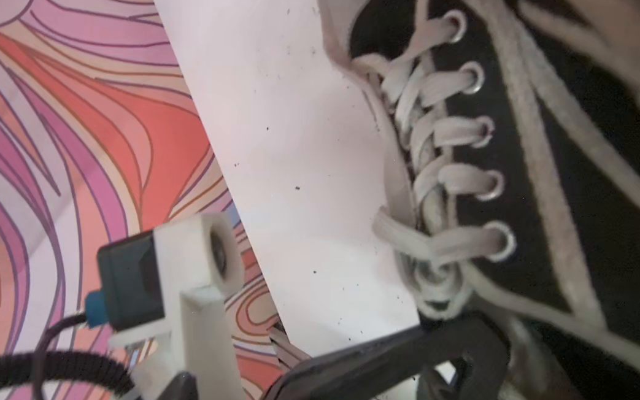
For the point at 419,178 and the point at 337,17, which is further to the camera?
the point at 337,17

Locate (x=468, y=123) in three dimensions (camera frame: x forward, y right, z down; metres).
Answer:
(0.115, 0.041, -0.020)

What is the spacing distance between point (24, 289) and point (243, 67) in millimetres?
358

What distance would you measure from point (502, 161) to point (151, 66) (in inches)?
20.91

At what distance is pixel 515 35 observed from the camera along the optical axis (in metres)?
0.10

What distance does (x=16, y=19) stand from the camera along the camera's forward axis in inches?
18.28

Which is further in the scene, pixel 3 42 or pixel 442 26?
pixel 3 42

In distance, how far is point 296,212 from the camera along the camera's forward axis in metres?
0.38

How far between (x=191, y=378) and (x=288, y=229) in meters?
0.31

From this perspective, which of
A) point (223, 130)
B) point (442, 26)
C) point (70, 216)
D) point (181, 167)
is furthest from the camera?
point (181, 167)

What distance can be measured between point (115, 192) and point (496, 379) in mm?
493

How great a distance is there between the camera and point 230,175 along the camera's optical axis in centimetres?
47.9

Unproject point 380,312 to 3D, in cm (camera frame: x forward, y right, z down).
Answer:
(32.3, 4.6, 7.8)

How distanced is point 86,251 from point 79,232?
0.02 metres

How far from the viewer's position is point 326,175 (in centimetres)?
30.8

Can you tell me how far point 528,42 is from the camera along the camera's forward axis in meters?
0.10

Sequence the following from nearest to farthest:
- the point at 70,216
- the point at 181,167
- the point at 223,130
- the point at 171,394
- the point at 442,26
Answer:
1. the point at 171,394
2. the point at 442,26
3. the point at 223,130
4. the point at 70,216
5. the point at 181,167

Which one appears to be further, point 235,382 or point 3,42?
point 3,42

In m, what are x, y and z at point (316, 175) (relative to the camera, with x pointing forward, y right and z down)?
(0.318, -0.003, -0.019)

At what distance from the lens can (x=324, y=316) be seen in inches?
16.34

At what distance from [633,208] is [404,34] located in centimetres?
8.3

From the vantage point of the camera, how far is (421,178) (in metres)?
0.13

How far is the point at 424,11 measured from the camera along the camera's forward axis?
12.5cm
